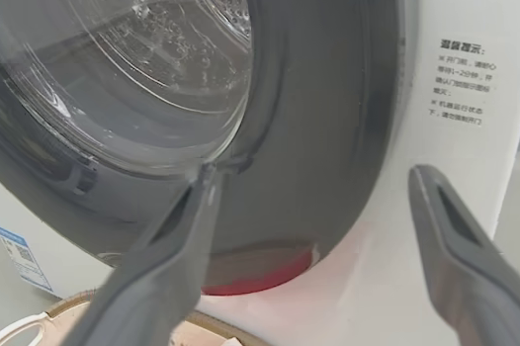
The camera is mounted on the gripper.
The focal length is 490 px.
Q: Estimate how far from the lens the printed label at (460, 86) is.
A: 24.9 centimetres
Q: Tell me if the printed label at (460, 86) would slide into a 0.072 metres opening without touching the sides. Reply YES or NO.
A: YES
